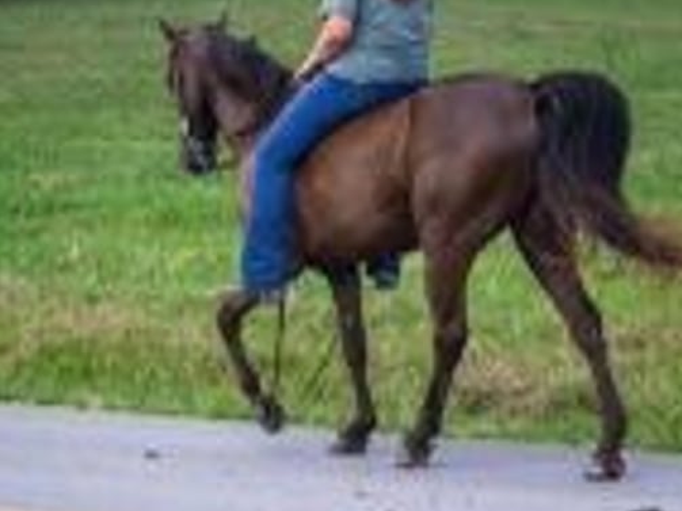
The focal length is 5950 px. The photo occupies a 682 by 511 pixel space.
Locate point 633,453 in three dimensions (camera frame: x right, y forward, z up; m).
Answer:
(0.68, 13.88, -0.46)

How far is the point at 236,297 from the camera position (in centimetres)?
1412

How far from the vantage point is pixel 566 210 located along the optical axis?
13259 millimetres

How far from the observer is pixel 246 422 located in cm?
1446

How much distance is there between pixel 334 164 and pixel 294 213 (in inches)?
7.0

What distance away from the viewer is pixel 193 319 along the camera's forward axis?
14.5 m

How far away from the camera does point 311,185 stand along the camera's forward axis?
13900 mm

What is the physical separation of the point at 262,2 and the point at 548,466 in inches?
52.0

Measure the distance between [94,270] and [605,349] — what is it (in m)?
1.75

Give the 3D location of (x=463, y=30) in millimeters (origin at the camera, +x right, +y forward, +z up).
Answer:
(282, 13767, 521)

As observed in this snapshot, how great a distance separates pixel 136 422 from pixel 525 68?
1590 mm

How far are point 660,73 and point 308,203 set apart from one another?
0.88 meters

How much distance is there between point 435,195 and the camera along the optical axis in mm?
13483

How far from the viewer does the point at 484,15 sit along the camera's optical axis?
13.8 m

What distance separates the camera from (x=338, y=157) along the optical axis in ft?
45.3

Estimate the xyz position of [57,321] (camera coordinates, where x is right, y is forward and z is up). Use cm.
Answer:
(-71, 1488, -17)

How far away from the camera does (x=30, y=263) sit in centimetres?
1493

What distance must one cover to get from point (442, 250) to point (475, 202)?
155 mm
